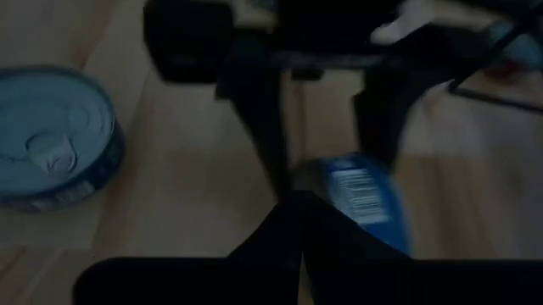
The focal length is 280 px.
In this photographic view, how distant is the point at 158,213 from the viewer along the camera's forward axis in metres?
0.177

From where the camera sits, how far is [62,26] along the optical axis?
8.79 inches

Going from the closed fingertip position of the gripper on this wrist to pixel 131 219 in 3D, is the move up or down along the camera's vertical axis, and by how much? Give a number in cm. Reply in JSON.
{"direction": "down", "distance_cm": 2.2}

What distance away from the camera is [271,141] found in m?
0.139

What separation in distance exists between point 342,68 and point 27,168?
182 millimetres

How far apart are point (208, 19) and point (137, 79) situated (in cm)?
13.2

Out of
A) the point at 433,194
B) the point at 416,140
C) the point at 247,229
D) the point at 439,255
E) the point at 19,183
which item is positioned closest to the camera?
the point at 19,183

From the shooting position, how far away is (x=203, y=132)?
213 millimetres

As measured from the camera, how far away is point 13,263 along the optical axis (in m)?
0.147

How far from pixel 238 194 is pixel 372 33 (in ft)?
0.440

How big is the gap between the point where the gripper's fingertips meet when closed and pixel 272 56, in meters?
0.071

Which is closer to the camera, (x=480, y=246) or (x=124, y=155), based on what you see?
(x=124, y=155)

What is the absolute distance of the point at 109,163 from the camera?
168mm

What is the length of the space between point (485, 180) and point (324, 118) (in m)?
0.174

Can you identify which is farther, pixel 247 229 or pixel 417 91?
pixel 247 229

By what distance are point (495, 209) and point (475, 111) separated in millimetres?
123

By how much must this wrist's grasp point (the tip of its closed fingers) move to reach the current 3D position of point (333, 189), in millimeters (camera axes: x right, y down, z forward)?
(16, -3, 13)

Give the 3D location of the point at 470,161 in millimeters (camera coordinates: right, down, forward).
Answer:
(198, 7, 275)

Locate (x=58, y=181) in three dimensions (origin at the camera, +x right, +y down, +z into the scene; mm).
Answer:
(-114, 15, 145)

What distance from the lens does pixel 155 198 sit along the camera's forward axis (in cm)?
18.1

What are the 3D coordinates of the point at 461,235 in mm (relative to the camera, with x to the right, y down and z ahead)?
(157, 69, 229)

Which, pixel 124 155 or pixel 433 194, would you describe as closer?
pixel 124 155

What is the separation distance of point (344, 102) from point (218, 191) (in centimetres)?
15.1

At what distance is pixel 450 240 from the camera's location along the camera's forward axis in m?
0.224

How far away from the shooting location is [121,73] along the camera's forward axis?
21.8 centimetres

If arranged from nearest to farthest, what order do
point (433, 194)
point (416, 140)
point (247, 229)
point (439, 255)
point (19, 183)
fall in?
point (19, 183), point (247, 229), point (439, 255), point (433, 194), point (416, 140)

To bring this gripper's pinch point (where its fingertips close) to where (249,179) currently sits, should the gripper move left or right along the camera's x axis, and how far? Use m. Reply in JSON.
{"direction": "left", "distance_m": 0.028}
